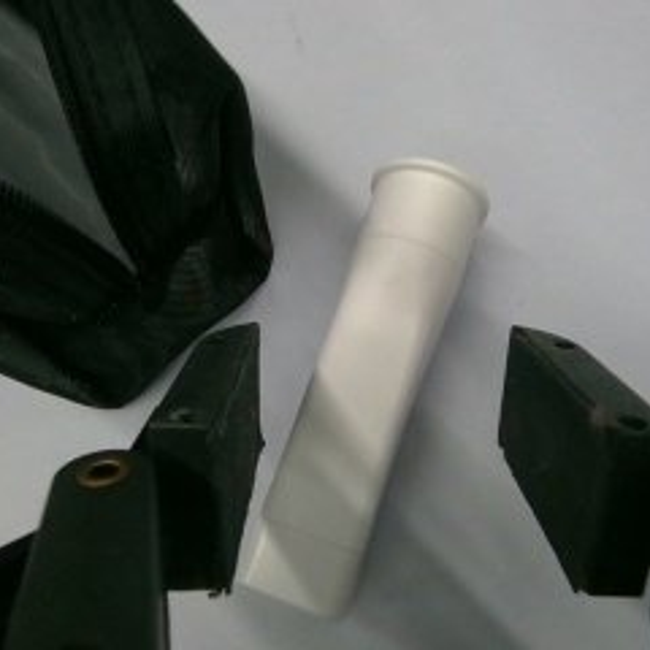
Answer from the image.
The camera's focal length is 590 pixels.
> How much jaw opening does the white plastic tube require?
It's about 0.8 inches across.
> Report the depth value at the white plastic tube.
It's roughly 4.7 inches from the lens.
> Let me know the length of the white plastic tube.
About 3.5 inches, I think.
